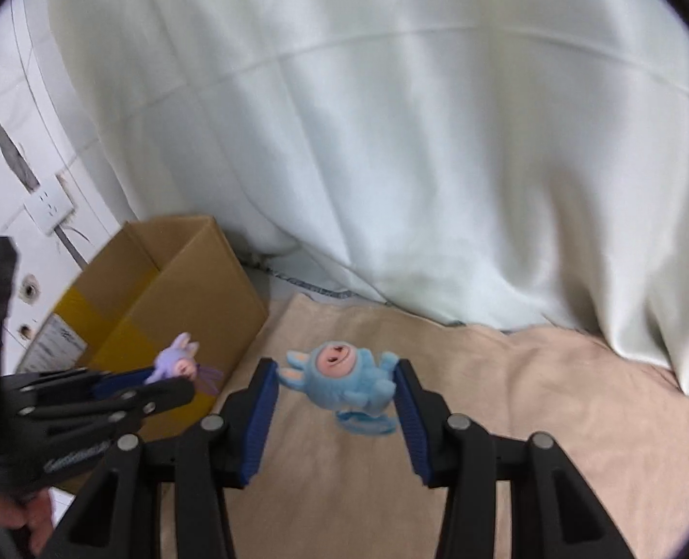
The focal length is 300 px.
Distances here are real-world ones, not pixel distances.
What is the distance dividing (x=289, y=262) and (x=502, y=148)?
0.344m

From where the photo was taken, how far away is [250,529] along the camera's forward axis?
7.87 inches

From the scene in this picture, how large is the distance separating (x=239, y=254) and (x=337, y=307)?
221 mm

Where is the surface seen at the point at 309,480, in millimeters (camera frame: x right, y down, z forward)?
(-31, 187, 232)

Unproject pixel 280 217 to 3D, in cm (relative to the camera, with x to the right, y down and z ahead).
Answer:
(-6.9, -6.7, 31.6)

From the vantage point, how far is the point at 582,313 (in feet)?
0.819

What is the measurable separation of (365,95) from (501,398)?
0.305 m

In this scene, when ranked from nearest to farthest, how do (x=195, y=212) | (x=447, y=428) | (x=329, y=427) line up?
(x=447, y=428)
(x=329, y=427)
(x=195, y=212)

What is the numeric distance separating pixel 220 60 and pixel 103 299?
1.336 feet

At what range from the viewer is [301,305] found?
15.40 inches

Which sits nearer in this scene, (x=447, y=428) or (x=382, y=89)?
(x=447, y=428)

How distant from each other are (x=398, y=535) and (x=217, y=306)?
1.008ft

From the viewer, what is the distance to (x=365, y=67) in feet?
0.668

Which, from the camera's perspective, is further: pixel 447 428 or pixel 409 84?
pixel 409 84

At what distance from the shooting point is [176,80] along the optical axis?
0.700 ft

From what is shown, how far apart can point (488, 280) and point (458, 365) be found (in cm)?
11.6

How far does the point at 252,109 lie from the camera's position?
8.98 inches

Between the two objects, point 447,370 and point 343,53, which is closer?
point 343,53

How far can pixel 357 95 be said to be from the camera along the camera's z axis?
22.2cm

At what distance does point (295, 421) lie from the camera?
11.03 inches

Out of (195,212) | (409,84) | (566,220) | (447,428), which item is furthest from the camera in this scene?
(195,212)

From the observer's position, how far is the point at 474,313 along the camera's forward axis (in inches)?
12.64

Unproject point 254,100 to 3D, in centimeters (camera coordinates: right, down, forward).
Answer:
(-7.8, -15.9, 22.1)
